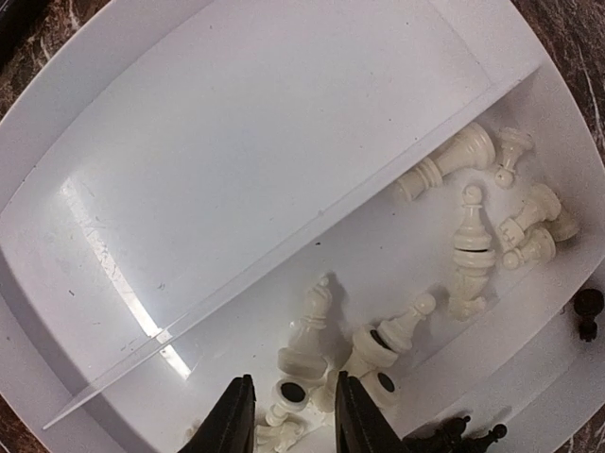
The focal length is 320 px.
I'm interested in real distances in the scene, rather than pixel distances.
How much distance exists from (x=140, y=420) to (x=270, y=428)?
0.067 meters

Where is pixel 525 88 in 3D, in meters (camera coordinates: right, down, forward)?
(0.090, -0.054, 0.096)

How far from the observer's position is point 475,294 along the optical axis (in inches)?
4.43

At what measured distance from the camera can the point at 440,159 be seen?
10.8 cm

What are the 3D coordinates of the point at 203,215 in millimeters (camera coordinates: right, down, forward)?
(-34, -4, 119)

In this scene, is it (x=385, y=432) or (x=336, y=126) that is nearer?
(x=385, y=432)

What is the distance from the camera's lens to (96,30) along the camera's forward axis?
0.081m

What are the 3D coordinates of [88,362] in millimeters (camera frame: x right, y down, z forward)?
(-101, 67, 127)

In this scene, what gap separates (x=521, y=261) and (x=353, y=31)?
4.65 inches

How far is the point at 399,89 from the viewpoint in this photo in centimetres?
11.3

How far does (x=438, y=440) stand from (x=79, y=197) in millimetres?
202

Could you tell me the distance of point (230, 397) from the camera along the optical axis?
0.258 ft

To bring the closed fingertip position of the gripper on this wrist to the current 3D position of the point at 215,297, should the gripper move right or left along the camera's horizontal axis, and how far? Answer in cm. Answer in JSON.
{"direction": "left", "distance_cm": 3.1}

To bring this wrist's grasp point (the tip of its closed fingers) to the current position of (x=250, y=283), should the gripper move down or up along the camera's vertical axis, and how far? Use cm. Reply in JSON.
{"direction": "up", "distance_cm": 3.1}

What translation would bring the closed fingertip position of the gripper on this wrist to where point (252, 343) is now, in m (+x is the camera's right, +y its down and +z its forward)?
(-0.017, -0.005, 0.030)

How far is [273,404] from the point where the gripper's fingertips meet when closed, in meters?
0.043

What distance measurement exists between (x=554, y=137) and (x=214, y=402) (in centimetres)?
18.3

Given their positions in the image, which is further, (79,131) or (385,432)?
(79,131)

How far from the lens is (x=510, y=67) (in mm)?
96

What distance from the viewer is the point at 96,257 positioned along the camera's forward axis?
0.398 feet

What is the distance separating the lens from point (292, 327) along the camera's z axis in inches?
4.83

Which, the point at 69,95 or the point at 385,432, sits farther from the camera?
the point at 69,95

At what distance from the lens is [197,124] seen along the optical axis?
11.5cm

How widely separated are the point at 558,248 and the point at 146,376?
197 millimetres

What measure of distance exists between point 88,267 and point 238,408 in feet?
0.307
